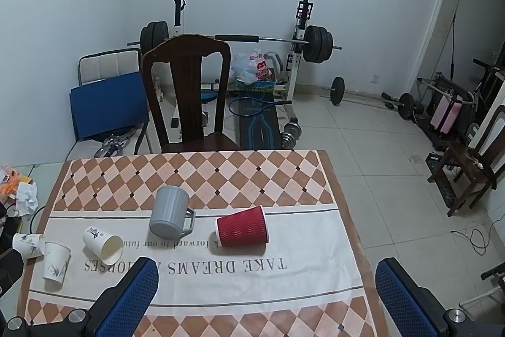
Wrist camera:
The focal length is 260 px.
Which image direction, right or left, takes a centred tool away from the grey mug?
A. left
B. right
B. right
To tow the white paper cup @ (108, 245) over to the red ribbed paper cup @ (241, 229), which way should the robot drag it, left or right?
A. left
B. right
B. right
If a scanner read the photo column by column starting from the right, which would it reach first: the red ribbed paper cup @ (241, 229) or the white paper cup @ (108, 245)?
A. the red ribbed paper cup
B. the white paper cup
A. the red ribbed paper cup
